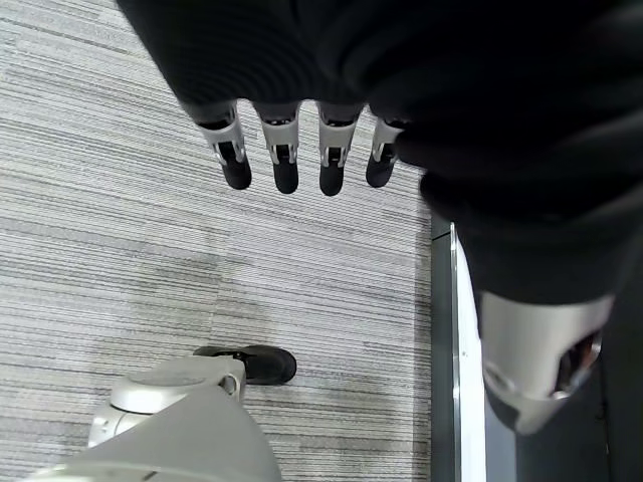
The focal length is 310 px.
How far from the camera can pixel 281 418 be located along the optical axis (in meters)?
0.553

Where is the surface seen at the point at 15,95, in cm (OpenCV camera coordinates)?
(-54.8, -28.4, 54.0)

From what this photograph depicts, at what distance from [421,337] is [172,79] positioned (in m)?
0.679

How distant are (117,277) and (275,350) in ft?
0.977

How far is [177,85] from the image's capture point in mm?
72

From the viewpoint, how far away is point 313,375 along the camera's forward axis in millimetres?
588

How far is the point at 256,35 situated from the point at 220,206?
0.591 metres

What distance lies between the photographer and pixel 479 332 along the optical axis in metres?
0.062

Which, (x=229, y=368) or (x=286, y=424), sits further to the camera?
(x=286, y=424)

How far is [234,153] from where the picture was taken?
16.2 centimetres

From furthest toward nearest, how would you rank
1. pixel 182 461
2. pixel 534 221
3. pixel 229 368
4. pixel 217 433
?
1. pixel 229 368
2. pixel 217 433
3. pixel 182 461
4. pixel 534 221

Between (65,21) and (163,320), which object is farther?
(65,21)

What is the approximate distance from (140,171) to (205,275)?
0.228 meters

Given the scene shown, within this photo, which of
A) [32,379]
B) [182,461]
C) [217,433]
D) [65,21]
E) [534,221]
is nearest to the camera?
[534,221]

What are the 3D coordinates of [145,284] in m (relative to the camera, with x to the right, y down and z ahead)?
(-0.316, 0.046, 0.542)

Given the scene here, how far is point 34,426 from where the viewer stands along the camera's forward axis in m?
0.455

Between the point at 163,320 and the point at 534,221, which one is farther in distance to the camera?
the point at 163,320

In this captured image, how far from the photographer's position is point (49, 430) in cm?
45.9

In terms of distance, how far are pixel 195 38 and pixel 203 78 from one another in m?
0.013

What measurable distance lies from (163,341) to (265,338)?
0.558ft

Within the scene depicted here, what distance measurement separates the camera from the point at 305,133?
0.702 metres

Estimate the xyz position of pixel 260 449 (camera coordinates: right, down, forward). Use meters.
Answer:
(-0.033, 0.093, 0.153)

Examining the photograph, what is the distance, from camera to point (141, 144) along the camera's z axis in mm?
589
